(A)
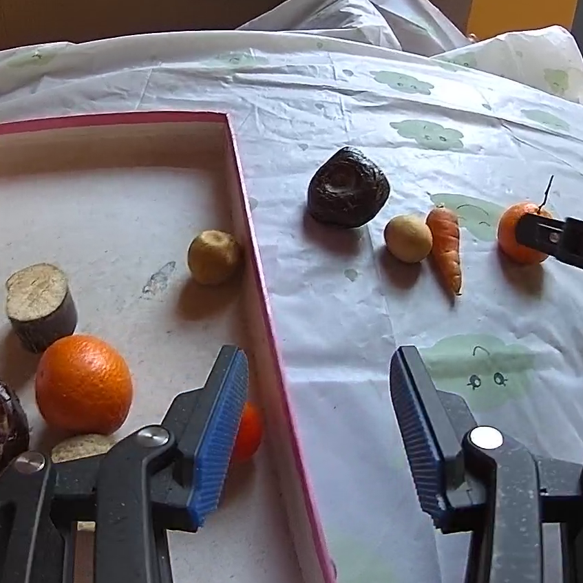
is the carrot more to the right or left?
Right.
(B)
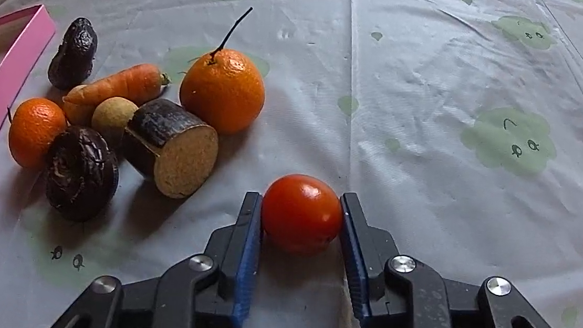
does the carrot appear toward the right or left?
Left.
